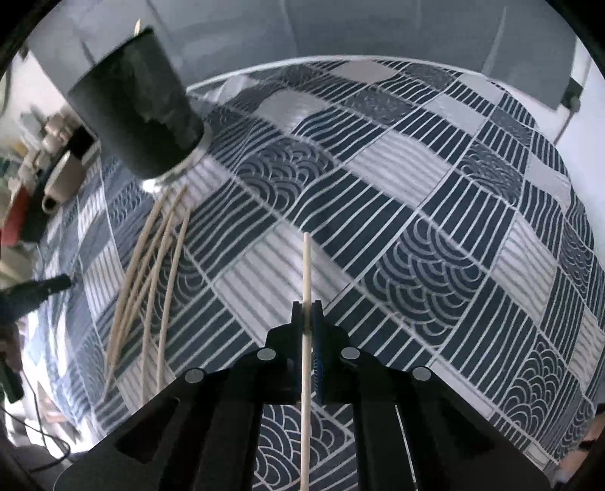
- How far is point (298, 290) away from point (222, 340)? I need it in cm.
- around 6.5 cm
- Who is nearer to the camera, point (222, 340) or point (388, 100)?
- point (222, 340)
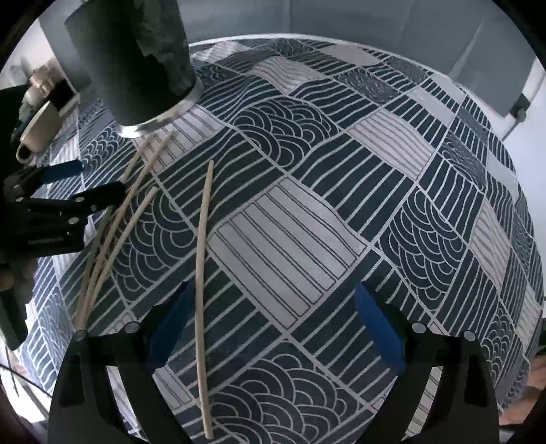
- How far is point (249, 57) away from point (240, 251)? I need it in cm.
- around 26.9 cm
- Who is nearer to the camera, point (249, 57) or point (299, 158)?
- point (299, 158)
